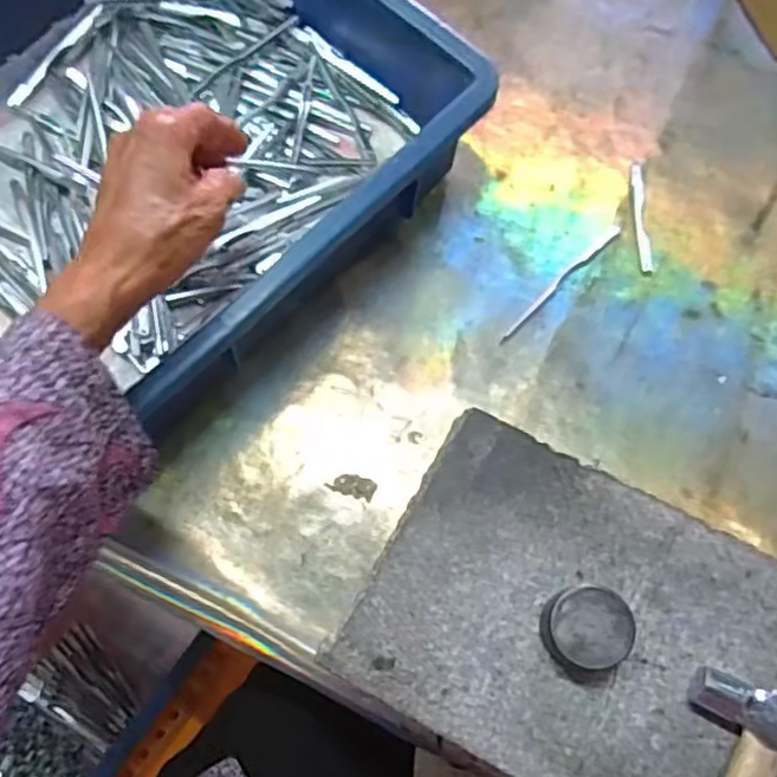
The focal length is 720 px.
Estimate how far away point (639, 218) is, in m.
0.459
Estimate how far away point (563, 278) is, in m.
0.442
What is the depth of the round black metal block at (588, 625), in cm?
33.1
